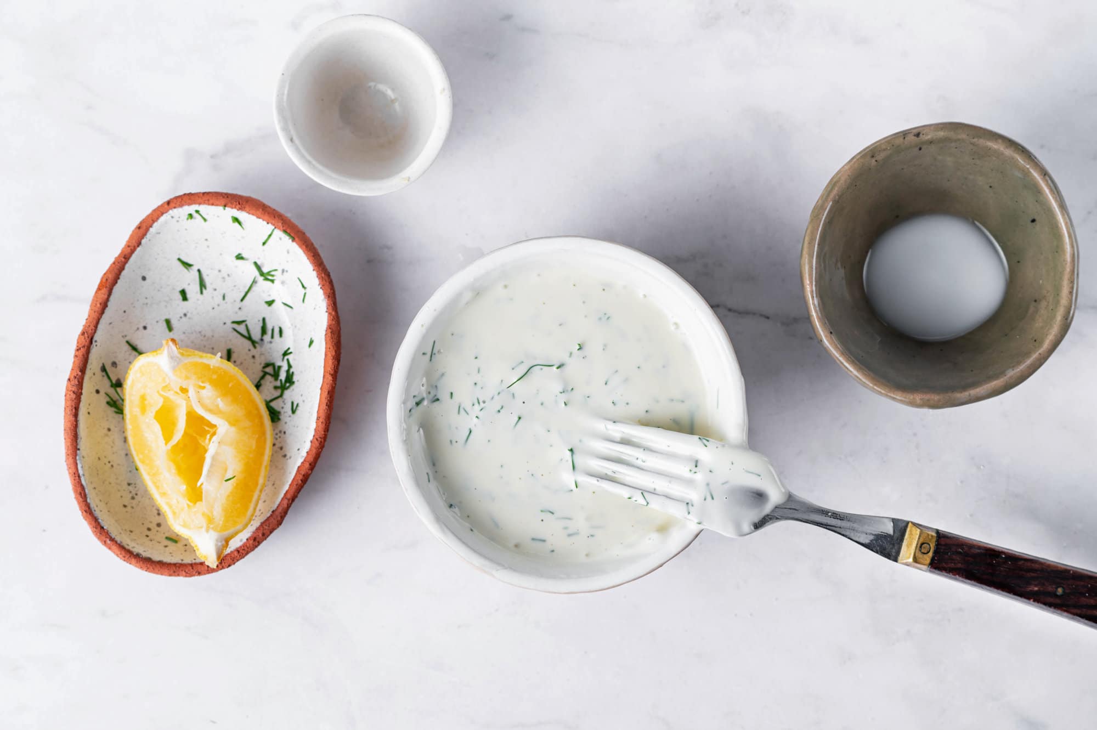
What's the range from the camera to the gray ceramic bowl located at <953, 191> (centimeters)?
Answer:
approx. 35.4 cm
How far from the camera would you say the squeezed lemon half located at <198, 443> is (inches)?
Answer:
approx. 14.2 in
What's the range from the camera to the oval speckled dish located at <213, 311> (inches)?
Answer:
approx. 15.0 in
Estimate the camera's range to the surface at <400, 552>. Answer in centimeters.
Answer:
approx. 39.0 cm
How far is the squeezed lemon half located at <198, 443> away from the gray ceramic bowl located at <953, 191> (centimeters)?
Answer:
approx. 25.2 cm
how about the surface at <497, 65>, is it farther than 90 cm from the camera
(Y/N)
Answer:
N
